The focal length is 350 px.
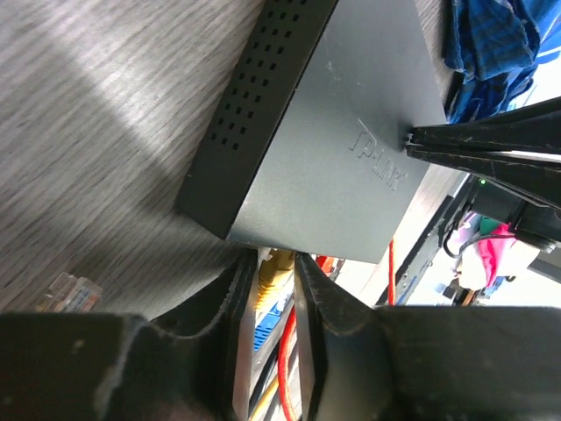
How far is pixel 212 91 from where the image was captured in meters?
0.103

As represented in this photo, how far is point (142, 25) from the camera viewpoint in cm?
8.0

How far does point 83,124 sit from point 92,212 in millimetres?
24

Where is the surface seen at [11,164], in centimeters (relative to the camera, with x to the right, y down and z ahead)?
(-5.7, -1.0, 7.2)

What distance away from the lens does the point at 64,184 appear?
0.082 meters

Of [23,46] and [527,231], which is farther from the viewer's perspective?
[527,231]

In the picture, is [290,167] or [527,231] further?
[527,231]

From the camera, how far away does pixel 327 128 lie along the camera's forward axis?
114 mm

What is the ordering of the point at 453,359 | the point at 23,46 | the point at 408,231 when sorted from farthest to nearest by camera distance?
the point at 408,231, the point at 23,46, the point at 453,359

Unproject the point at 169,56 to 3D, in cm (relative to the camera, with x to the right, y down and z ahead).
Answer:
(-2.9, -4.0, 8.9)

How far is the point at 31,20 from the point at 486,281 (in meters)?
1.022

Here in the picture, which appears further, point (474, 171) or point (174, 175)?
point (474, 171)

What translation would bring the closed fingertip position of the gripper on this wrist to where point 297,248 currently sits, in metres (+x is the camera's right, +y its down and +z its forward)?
(0.010, -0.004, -0.016)

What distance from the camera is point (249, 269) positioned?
115 mm

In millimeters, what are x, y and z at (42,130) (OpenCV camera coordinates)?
(-52, -18, 74)

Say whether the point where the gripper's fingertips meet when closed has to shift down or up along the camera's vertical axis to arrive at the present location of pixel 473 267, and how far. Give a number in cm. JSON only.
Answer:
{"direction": "down", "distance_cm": 12.3}

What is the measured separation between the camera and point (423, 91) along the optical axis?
0.537 feet

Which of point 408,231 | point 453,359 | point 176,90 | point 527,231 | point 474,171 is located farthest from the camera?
point 527,231

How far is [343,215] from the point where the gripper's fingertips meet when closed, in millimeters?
35

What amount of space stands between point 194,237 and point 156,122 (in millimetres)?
45

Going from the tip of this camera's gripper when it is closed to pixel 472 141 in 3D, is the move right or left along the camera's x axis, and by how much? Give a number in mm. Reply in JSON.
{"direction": "right", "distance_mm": 87}

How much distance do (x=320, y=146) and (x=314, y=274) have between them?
0.138ft

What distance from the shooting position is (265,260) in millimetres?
148

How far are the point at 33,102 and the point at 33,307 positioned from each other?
0.173ft

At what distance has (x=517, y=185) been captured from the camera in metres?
0.139

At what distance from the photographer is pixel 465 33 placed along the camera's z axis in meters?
0.212

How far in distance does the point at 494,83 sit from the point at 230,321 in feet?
0.897
